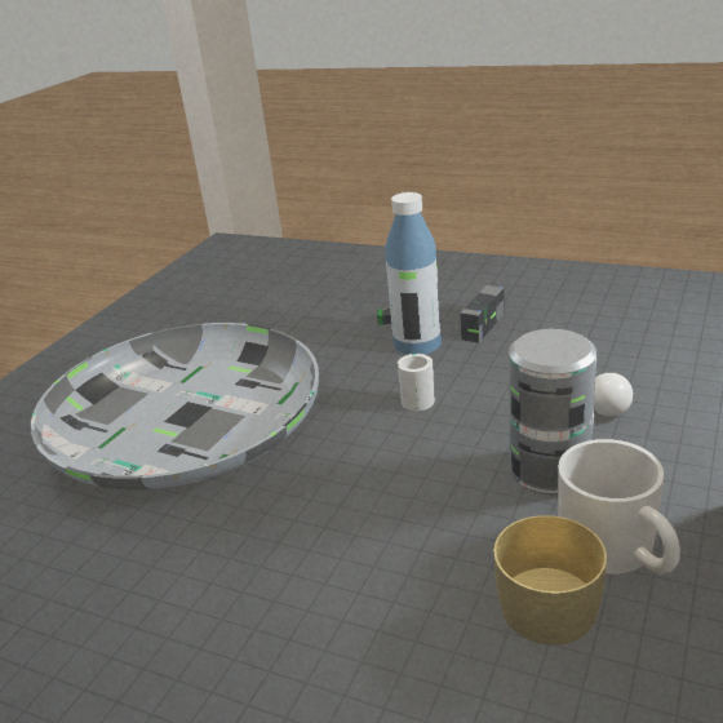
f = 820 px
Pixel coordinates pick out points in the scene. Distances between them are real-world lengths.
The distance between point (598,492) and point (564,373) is 10.1 centimeters.
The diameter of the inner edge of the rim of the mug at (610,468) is 6.5 centimeters.
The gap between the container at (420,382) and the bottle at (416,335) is 7.5 centimeters.
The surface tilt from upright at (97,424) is 90 deg.
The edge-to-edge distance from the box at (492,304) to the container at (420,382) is 11.1 centimeters.
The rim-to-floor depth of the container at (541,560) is 4.5 centimeters.
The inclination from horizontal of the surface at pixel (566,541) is 87 deg.
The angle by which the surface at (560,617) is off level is 86 deg.
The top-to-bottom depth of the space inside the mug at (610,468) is 6.0 centimeters.
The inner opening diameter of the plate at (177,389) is 27.1 centimeters.
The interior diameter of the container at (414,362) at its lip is 2.4 centimeters.
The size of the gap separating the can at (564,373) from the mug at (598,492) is 2.1 centimeters.
